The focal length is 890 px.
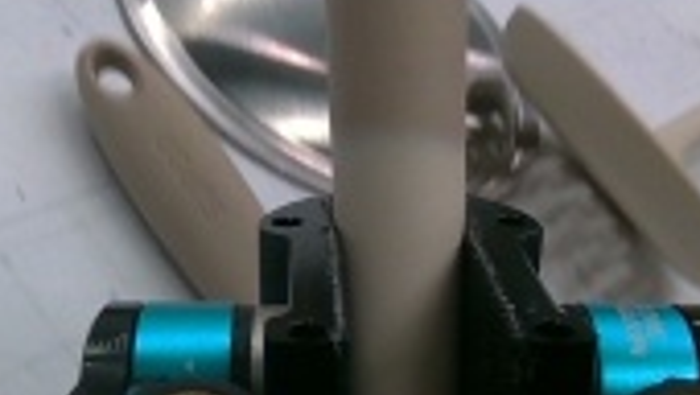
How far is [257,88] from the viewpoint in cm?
24.2

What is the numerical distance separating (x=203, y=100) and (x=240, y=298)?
65mm

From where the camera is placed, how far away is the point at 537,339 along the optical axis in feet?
0.245

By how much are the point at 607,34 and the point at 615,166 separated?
0.173 meters

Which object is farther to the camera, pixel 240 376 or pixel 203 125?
pixel 203 125

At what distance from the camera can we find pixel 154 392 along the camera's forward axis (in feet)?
0.234

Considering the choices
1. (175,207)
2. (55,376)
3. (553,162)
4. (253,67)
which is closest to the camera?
(55,376)

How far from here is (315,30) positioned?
263mm

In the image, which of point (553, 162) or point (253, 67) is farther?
point (553, 162)

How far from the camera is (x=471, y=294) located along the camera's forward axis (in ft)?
0.293

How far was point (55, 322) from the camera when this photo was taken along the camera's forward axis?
17.5 centimetres

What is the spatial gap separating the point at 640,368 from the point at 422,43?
3.4 centimetres

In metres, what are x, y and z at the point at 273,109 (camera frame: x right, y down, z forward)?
(-0.021, -0.024, 0.240)

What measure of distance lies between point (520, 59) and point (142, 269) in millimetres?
118

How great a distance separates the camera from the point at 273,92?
0.244m

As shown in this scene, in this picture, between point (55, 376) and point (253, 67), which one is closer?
point (55, 376)

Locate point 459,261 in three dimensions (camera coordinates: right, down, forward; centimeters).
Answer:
(1.1, 0.7, 9.1)

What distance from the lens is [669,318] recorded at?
0.082 meters

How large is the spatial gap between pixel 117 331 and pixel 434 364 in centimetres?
3.2

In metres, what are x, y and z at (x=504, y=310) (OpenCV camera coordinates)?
(0.014, 0.010, 0.079)

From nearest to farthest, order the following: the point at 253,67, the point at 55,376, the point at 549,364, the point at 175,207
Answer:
the point at 549,364 < the point at 55,376 < the point at 175,207 < the point at 253,67

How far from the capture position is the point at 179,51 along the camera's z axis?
0.239 m
